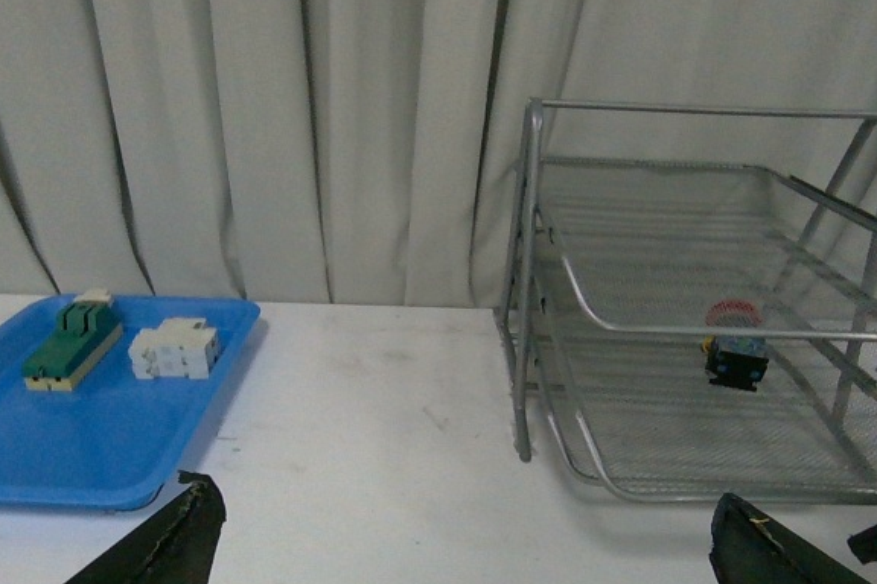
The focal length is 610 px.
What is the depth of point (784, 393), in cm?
58.9
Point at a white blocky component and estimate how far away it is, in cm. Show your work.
Position in the image: (180, 347)
Opposite edges: (130, 348), (220, 348)
Size in pixels = 220 - 130 = 90 px
Real size ≈ 8.4 cm
Distance = focal length × real size / size in pixels = 610 × 8.4 / 90 = 56.9 cm
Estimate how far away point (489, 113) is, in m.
0.618
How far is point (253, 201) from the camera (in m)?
0.666
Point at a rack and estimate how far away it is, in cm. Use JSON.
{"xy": [755, 233], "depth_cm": 66.8}
